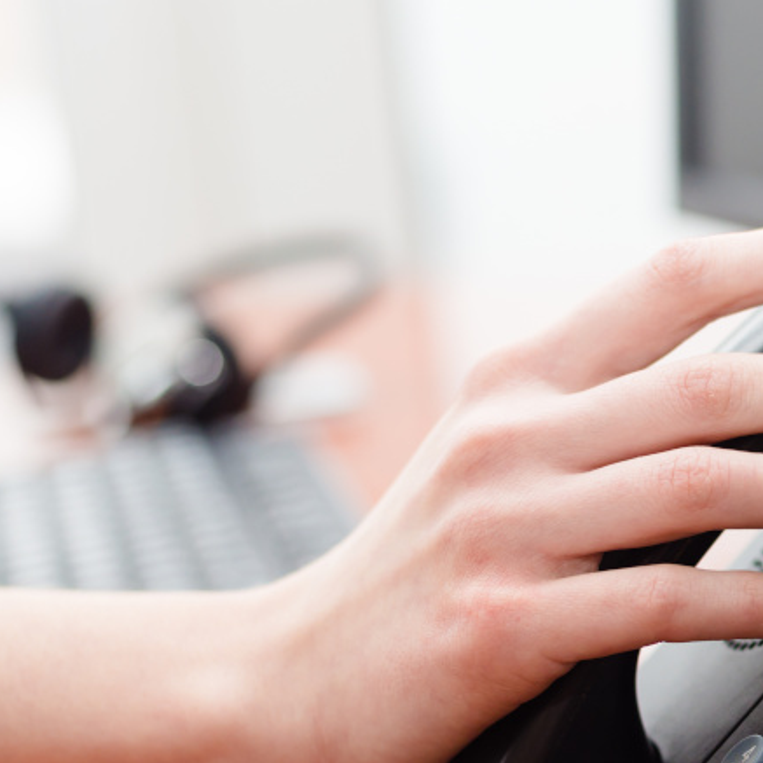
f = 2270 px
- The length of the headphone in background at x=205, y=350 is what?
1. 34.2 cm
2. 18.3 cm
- 2
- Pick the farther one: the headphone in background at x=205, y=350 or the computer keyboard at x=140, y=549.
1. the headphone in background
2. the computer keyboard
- 1
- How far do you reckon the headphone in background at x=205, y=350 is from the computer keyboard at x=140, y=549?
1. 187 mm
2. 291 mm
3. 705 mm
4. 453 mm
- 2
